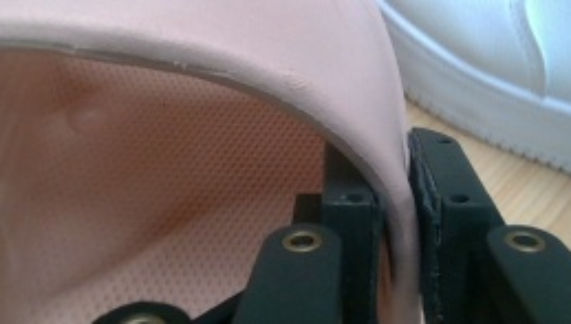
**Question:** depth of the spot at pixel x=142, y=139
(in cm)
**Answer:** 16.1

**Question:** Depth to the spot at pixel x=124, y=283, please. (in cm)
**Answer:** 14.7

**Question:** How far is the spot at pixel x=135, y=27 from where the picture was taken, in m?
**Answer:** 0.075

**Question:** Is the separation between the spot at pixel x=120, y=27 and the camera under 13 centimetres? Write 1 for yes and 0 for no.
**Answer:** 1

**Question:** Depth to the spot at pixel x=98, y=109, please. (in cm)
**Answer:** 16.0

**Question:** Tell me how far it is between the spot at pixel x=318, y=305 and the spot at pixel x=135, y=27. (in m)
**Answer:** 0.048

